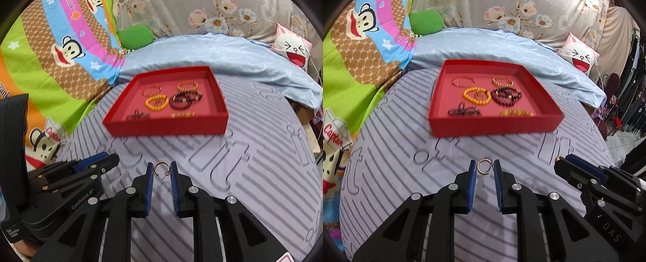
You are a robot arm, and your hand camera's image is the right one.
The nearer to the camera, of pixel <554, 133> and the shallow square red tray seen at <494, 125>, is the shallow square red tray seen at <494, 125>.
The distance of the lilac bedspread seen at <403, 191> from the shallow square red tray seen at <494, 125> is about 0.172 meters.
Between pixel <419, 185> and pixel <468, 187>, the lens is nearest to pixel <468, 187>.
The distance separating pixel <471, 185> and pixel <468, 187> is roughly 0.004 meters.
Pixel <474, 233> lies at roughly 0.117 meters from the camera.
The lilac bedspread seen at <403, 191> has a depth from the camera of 0.133 meters.
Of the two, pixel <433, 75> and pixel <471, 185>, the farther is pixel <433, 75>.
